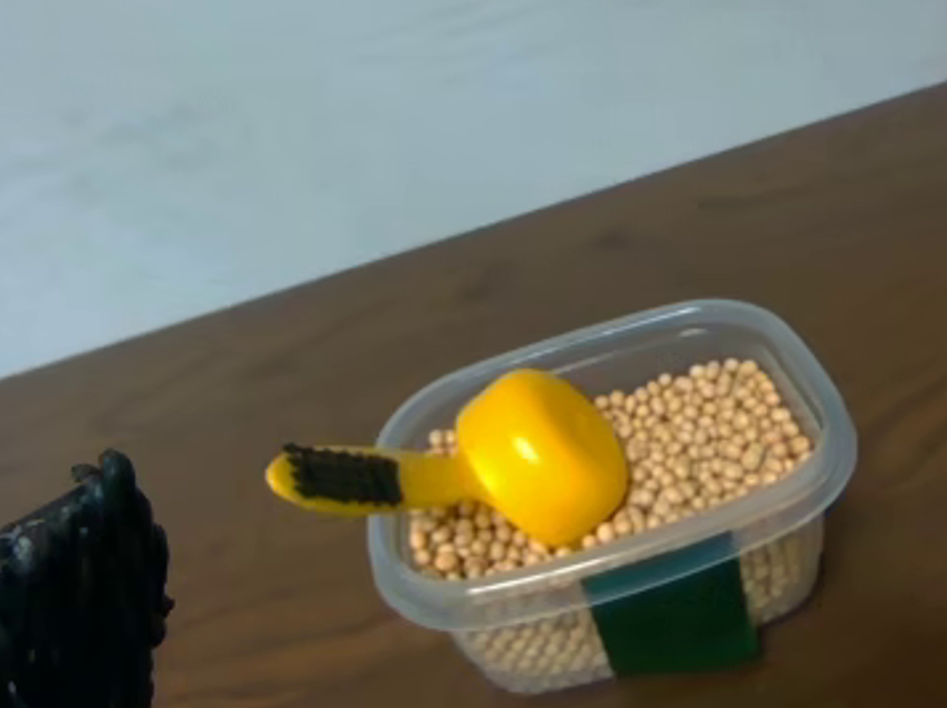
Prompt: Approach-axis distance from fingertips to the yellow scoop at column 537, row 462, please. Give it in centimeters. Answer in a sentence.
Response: The approach-axis offset between the TCP and the yellow scoop at column 537, row 462 is 15.3 cm.

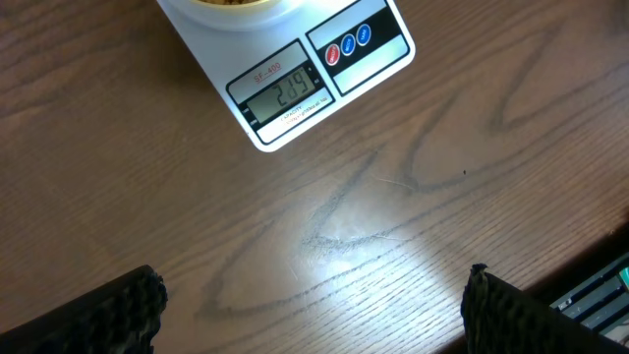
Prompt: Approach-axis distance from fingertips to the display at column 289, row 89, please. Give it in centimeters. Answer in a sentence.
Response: The approach-axis offset between the TCP and the display at column 289, row 89 is 18.2 cm.

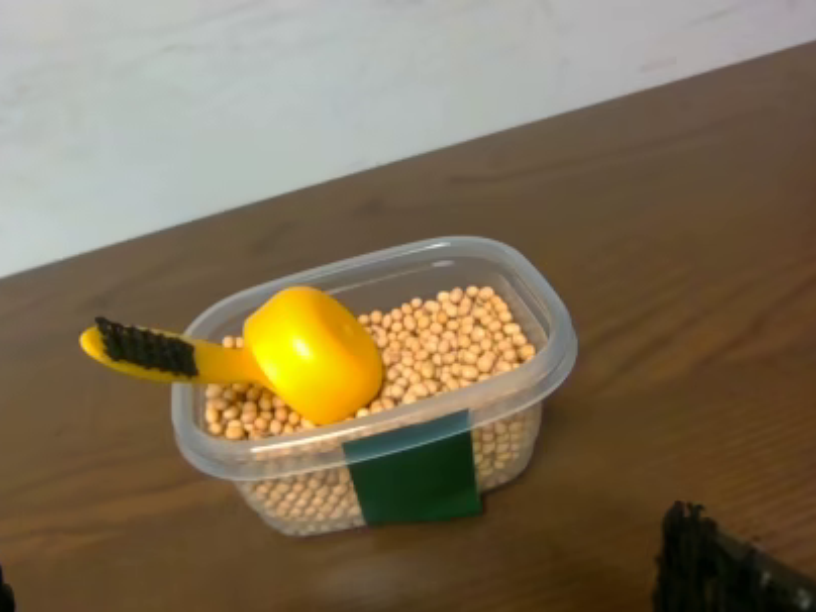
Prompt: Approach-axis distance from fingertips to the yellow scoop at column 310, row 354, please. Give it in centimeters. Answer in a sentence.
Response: The approach-axis offset between the TCP and the yellow scoop at column 310, row 354 is 16.6 cm.

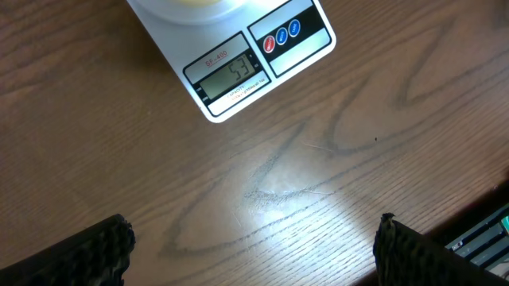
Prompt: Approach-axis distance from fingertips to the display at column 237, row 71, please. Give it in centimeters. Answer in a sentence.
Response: The approach-axis offset between the TCP and the display at column 237, row 71 is 18.3 cm.

